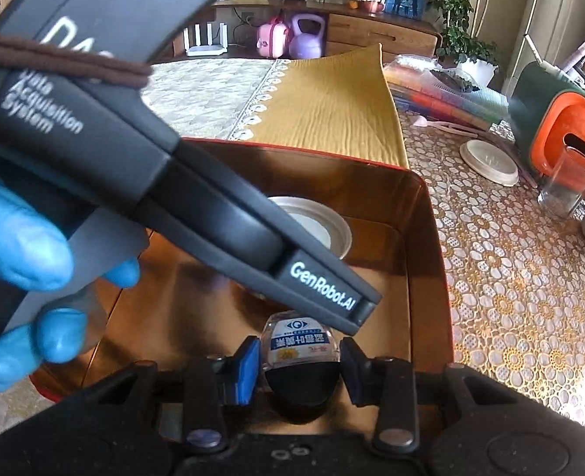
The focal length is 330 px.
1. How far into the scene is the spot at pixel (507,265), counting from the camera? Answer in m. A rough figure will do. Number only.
0.24
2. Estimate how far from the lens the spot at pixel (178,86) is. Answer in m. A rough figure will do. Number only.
0.44
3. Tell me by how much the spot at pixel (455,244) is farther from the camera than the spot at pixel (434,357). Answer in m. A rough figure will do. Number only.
0.12
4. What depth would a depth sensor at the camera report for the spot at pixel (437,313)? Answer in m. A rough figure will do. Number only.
0.15
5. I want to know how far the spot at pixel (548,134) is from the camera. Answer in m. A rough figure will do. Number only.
0.29
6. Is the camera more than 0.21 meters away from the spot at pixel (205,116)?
Yes
